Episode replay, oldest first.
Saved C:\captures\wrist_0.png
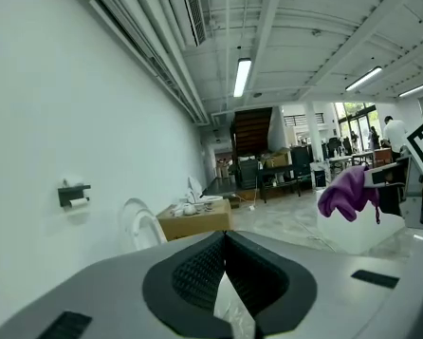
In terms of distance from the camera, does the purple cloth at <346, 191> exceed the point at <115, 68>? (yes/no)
no
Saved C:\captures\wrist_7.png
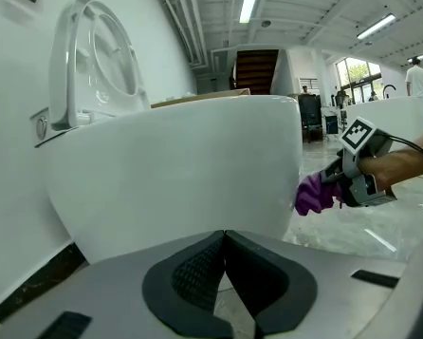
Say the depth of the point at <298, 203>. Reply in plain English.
32cm or so.
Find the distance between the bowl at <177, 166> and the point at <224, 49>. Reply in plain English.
Best guess: 405cm.
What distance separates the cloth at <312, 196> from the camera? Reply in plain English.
29cm, roughly.
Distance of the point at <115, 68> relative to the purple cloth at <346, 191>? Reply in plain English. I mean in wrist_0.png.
roughly 175cm
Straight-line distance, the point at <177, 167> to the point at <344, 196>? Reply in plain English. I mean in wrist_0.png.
My estimate is 247cm.
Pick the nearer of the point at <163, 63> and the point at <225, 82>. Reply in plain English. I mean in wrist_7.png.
The point at <163, 63> sits closer.
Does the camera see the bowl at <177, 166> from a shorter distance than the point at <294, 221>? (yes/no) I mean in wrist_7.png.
yes
